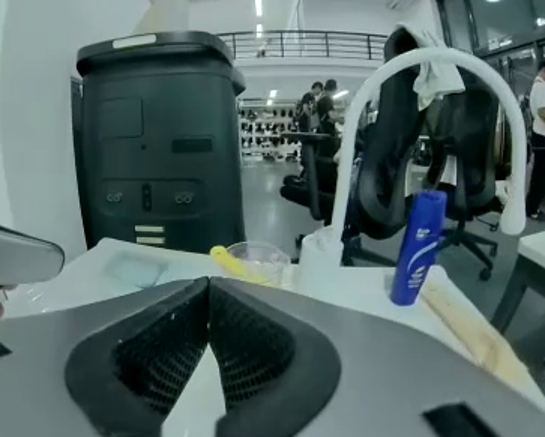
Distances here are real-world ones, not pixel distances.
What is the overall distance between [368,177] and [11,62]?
1168mm

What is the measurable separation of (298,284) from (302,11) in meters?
6.67

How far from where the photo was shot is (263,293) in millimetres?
98

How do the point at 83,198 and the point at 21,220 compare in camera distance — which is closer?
the point at 21,220

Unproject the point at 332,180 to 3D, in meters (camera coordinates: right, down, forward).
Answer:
(0.314, -0.186, 1.189)

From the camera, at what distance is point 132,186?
0.59 meters

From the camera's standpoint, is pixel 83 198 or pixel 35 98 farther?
pixel 83 198

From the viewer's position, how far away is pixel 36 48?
0.831 feet

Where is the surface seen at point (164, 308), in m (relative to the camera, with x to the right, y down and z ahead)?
(-0.038, 0.035, 0.077)

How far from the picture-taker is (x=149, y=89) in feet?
1.66

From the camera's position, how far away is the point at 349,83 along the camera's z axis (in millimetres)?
5374

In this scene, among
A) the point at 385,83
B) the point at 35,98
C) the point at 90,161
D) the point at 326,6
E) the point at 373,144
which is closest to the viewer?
the point at 35,98

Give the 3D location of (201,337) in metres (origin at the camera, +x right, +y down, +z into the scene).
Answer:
(-0.031, 0.058, 0.103)

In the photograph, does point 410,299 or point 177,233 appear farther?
point 177,233

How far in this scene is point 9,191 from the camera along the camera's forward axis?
0.946 ft

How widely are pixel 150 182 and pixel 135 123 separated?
0.599ft

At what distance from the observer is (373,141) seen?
860 millimetres

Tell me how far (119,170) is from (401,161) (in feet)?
3.46

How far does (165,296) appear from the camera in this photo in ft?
0.28

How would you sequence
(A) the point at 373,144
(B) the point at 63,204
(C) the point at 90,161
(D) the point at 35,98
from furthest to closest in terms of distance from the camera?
(A) the point at 373,144, (C) the point at 90,161, (B) the point at 63,204, (D) the point at 35,98

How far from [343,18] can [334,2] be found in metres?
0.49

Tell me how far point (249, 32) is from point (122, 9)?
411.9cm

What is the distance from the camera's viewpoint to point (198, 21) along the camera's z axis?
14.379 ft
